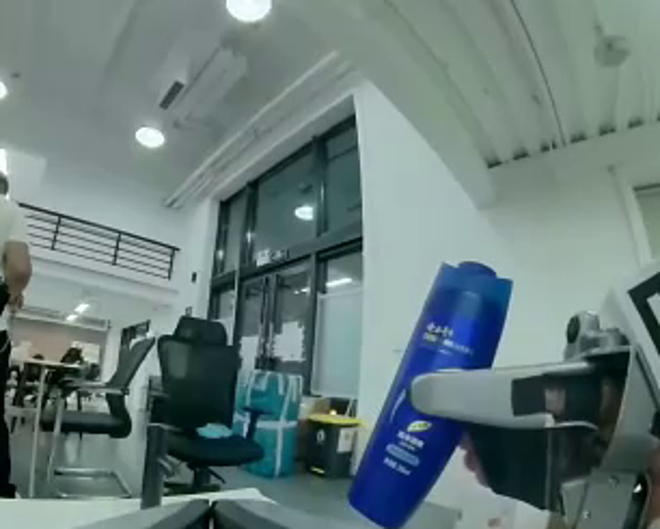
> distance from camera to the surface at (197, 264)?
around 5776 millimetres
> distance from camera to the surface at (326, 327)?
around 3958 millimetres
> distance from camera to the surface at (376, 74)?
around 1752 millimetres
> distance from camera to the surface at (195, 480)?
around 1274 millimetres
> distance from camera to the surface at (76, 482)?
around 1179 millimetres
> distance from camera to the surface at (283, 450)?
around 2340 millimetres
